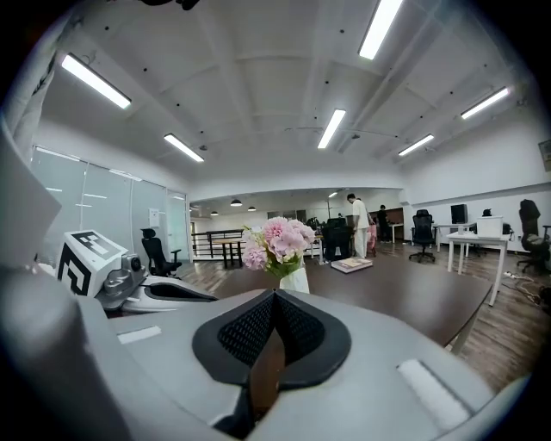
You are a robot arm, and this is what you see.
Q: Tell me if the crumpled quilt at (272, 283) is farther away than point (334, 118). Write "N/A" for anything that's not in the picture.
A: N/A
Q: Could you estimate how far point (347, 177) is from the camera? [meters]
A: 3.76m
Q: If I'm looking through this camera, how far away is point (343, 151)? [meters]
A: 3.59m
